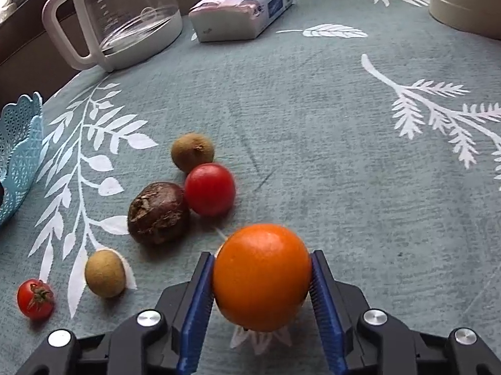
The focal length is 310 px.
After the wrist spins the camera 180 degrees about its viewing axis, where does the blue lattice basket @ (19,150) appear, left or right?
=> Right.
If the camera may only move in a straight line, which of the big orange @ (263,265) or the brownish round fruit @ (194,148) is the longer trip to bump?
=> The brownish round fruit.
